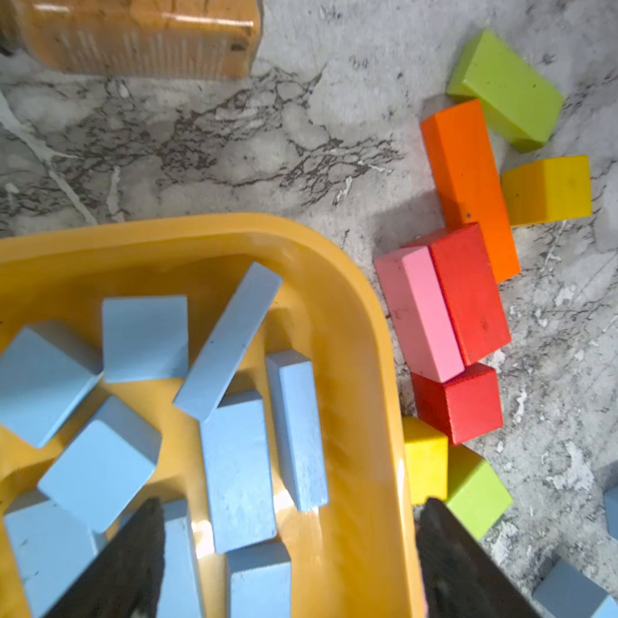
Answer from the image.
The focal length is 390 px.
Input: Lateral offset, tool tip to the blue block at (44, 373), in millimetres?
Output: My estimate is 83 mm to the left.
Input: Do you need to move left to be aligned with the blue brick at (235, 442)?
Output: Yes.
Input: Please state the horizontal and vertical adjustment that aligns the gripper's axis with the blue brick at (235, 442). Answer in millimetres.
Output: The gripper should go 21 mm to the left and 41 mm down.
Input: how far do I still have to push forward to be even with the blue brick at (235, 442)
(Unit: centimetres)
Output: The blue brick at (235, 442) is 6.1 cm ahead.
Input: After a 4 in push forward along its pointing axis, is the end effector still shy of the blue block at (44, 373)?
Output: No.
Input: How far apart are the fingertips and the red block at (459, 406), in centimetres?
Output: It's 12.1 cm.
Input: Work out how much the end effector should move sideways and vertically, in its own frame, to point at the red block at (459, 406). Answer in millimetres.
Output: The sideways and vertical offset from the gripper's axis to the red block at (459, 406) is 81 mm to the right and 39 mm down.
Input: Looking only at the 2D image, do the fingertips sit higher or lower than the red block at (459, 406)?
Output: In the 2D image, the fingertips appear lower than the red block at (459, 406).
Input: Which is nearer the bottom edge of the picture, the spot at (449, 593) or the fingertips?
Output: The spot at (449, 593) is closer to the bottom edge than the fingertips.
